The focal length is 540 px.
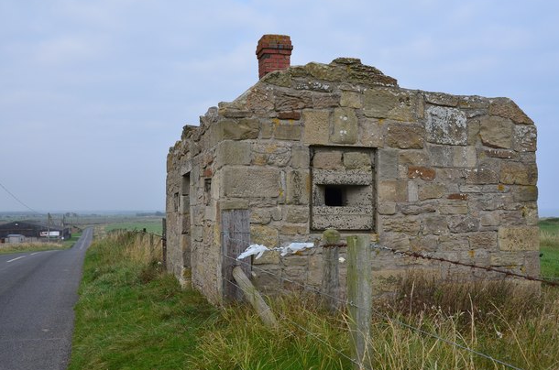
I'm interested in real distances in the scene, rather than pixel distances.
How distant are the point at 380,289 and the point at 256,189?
83.9 inches

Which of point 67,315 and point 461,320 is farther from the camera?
point 67,315

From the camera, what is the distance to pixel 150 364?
5177 mm

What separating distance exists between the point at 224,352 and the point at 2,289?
32.1 feet

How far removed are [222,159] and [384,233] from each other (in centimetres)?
233

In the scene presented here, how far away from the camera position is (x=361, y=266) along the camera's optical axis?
3.76 metres

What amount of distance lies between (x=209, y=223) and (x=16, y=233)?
65.9 metres

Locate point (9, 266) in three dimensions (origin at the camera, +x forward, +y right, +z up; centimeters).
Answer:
(1905, -946, -284)

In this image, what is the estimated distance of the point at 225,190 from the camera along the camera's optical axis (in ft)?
21.5

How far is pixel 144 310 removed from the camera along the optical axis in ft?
25.3

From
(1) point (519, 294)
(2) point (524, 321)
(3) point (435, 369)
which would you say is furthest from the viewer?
(1) point (519, 294)

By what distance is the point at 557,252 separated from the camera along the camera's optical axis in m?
19.3

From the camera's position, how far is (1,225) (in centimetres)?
6636

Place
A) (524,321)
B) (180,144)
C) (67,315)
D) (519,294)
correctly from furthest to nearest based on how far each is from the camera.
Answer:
(180,144) → (67,315) → (519,294) → (524,321)

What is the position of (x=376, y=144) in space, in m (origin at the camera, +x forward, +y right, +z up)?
(7.15, 1.27, 0.54)

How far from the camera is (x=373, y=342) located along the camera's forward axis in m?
3.85

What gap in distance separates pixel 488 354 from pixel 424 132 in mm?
3904

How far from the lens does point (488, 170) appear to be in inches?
300

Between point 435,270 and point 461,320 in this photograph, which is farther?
point 435,270

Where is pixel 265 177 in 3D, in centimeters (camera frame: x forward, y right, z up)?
(674, -18, 10)

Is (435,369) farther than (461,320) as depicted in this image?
No

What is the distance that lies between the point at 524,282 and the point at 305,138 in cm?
371

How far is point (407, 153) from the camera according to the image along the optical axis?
728 cm
